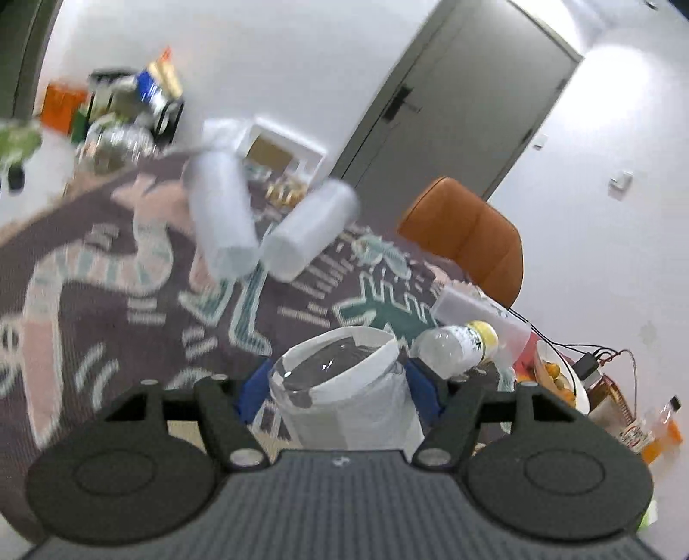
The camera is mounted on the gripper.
Are the camera and point x=460, y=118 separated by more than 70 centimetres?
=> Yes.
The patterned tablecloth at x=107, y=310 — depth? Report lengths in centimeters.
=> 21.2 centimetres.
Does point x=78, y=404 sit beyond the 40 centimetres mark from the camera?
=> No.
